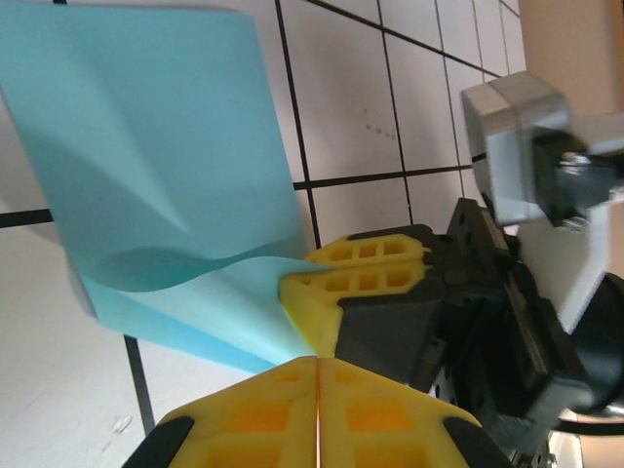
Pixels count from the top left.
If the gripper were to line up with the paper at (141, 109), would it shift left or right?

Left.

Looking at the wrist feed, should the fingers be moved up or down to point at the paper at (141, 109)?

Up.

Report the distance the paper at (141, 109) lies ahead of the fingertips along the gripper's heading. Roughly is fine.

73 mm.

